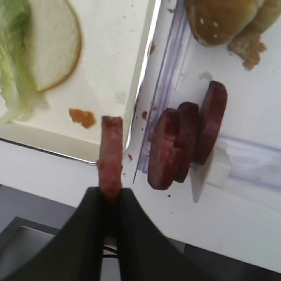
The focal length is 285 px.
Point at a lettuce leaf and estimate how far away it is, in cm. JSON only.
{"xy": [9, 53], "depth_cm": 21.3}
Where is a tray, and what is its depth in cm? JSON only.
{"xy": [140, 70], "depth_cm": 23.3}
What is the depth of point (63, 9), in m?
0.223
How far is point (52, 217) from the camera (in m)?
0.535
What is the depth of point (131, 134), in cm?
25.1
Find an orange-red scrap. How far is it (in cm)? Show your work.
Pixel: (81, 117)
Endpoints: (70, 116), (95, 121)
Span in pixels = √((95 − 70)² + (121 − 116)²) = 25 px
True span ≈ 2.3 cm
Depth = focal length × true span / span in pixels = 285 × 2.3 / 25 = 26.2 cm
